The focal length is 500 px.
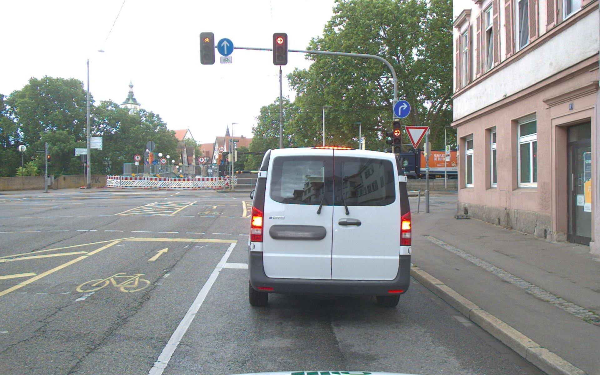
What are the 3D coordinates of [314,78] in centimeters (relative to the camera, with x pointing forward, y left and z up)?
(4338, -80, 868)

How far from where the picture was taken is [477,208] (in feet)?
56.5

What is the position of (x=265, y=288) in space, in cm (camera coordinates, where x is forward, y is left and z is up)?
(542, 42, -107)

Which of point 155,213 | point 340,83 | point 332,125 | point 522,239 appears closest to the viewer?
point 522,239

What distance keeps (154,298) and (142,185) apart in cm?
4606

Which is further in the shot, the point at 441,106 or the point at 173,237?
the point at 441,106

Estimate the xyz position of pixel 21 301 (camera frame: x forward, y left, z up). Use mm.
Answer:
(6194, 3481, -1370)

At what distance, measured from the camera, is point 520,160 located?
46.0 feet

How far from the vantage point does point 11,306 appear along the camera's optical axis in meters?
6.05

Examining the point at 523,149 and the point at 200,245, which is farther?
the point at 523,149

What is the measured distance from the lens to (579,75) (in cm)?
1046

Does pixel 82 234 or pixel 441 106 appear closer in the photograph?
pixel 82 234

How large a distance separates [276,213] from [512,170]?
10.7 metres

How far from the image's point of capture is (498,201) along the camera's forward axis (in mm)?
15270

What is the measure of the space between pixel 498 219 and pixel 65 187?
42.3 metres

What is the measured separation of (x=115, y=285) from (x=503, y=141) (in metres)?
11.7

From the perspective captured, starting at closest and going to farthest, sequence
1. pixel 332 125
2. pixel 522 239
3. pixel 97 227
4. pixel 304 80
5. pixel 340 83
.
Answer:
1. pixel 522 239
2. pixel 97 227
3. pixel 340 83
4. pixel 304 80
5. pixel 332 125

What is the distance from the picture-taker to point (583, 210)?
11.5 meters

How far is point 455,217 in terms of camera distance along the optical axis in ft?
57.5

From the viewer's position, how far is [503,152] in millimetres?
14829

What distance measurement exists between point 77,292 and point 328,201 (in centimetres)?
385

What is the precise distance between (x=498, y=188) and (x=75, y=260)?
1194cm

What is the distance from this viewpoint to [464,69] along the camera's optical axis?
18.7 meters
